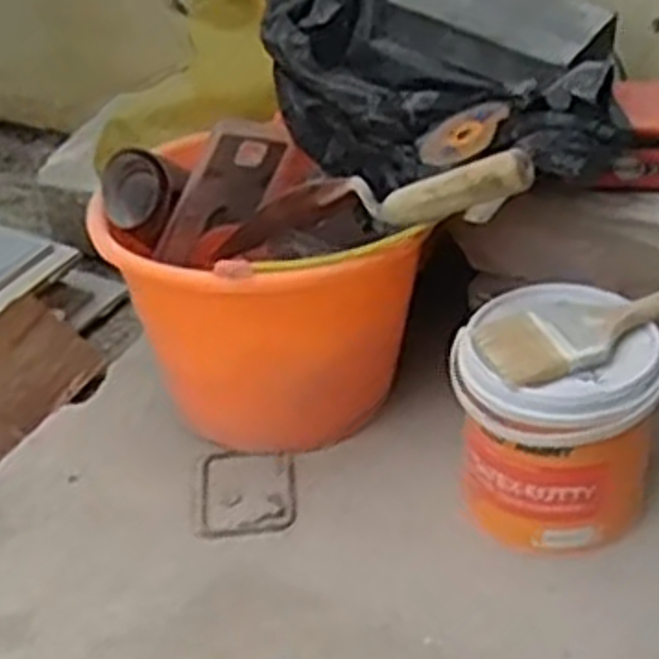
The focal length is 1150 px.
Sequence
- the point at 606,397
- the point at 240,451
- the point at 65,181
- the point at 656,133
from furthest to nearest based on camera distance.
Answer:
the point at 65,181, the point at 240,451, the point at 656,133, the point at 606,397

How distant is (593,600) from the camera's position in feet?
2.910

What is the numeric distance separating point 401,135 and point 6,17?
0.746 meters

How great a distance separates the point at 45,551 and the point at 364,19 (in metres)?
0.552

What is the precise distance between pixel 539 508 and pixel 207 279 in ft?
1.044

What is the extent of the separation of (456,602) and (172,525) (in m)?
0.254

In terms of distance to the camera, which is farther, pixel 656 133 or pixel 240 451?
pixel 240 451

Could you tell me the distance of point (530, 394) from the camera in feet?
2.775

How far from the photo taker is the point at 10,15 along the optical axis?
153.0 centimetres

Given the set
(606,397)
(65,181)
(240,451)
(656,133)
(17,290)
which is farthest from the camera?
(65,181)

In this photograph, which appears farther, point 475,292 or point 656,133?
point 475,292

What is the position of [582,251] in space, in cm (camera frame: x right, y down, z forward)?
(23.0, -7.0, 103.3)

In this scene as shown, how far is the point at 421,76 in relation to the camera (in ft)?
3.446

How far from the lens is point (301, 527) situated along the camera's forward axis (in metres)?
0.964

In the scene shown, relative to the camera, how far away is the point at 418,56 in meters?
1.057

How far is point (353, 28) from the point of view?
1071mm

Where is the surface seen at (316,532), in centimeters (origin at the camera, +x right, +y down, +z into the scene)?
(-1.0, 17.0, 95.7)

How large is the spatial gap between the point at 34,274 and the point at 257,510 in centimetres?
39.1

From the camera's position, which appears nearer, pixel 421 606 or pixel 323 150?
pixel 421 606

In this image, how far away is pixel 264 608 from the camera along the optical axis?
894 mm

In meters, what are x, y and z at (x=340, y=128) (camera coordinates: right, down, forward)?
(0.010, -0.178, 1.024)

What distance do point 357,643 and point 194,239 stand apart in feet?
1.433

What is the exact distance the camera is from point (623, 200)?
980 millimetres
